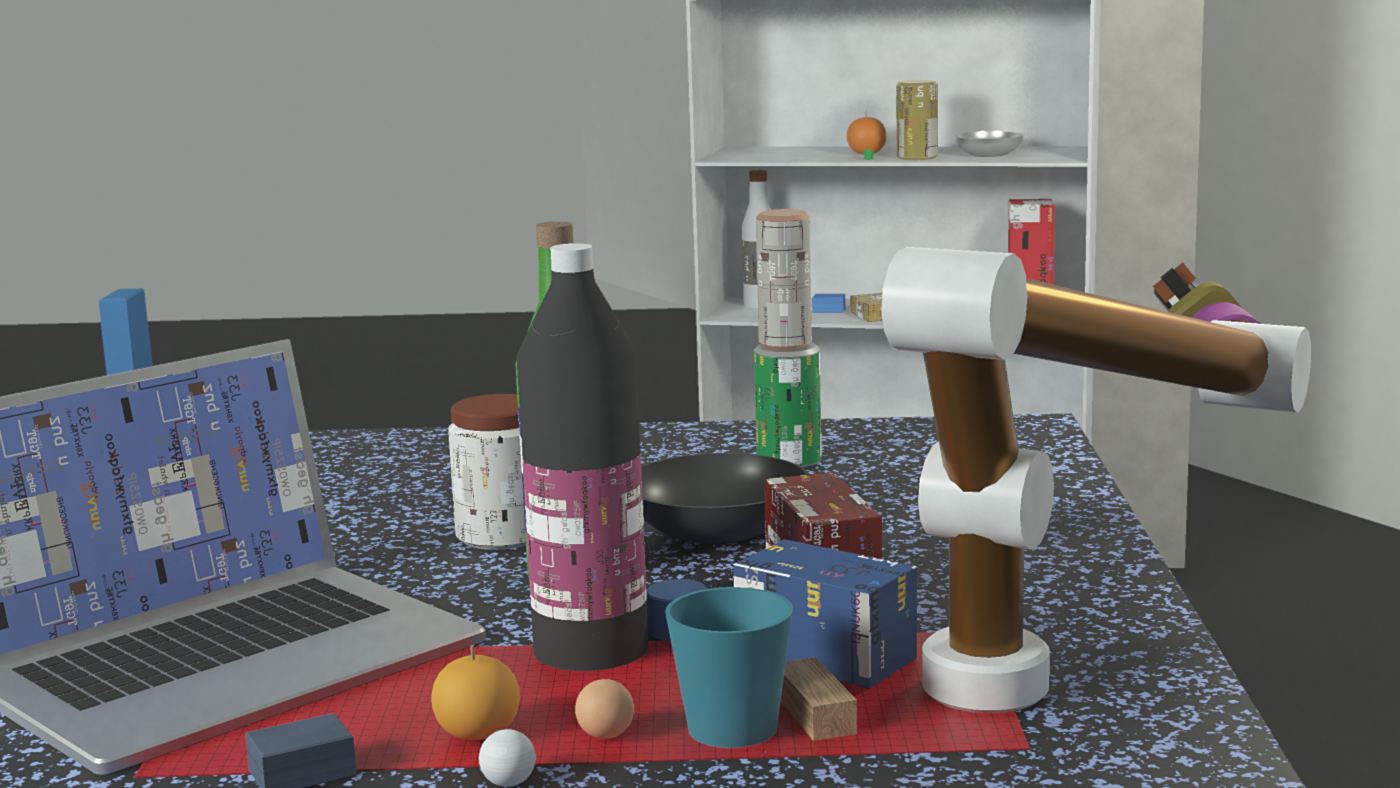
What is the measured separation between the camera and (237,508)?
1543 millimetres

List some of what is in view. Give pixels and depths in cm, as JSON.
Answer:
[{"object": "cup", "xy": [730, 662], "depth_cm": 122.7}, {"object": "can", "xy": [788, 404], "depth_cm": 185.5}]

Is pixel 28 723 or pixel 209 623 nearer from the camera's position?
pixel 28 723

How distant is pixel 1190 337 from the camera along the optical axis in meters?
1.38

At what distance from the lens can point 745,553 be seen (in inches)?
64.45

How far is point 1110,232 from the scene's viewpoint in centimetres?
327.1

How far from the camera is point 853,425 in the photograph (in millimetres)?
2034

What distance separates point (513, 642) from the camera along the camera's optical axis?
4.763 ft

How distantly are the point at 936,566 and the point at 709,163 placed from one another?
61.05 inches

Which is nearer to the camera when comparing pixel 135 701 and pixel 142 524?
pixel 135 701

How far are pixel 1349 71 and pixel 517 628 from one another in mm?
2598

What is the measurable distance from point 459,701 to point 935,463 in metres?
0.36

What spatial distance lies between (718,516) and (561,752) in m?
0.40

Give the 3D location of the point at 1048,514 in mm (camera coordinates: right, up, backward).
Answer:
(243, -84, -1303)

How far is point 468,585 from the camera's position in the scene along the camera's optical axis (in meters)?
1.58

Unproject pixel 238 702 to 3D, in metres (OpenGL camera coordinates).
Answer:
(-0.327, -0.219, -1.326)

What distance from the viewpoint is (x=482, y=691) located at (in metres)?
1.25

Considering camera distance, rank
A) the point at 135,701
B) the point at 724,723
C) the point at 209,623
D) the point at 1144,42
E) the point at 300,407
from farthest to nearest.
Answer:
the point at 1144,42 > the point at 300,407 > the point at 209,623 > the point at 135,701 > the point at 724,723
